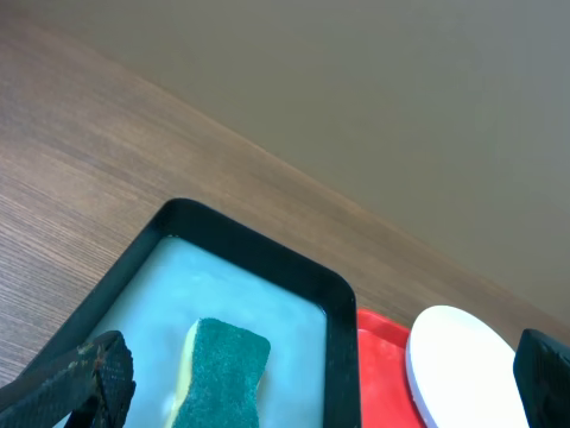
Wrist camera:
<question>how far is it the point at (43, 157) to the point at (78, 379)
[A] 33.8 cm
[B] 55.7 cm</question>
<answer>[A]</answer>
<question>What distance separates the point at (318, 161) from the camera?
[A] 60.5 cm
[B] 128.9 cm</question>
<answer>[A]</answer>
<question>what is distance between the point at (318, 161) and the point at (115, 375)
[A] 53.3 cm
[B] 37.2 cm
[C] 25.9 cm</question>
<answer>[A]</answer>
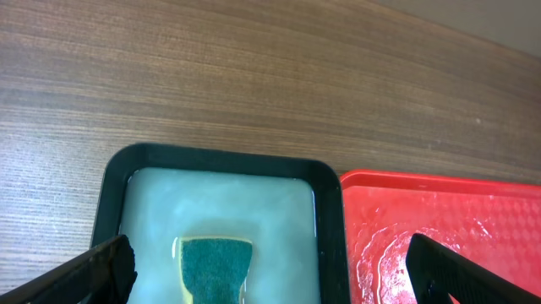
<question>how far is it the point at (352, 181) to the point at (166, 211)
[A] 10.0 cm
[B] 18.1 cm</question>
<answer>[B]</answer>
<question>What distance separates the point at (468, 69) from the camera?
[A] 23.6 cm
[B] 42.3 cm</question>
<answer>[B]</answer>
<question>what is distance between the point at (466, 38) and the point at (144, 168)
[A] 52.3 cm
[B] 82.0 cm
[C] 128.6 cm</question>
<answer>[A]</answer>
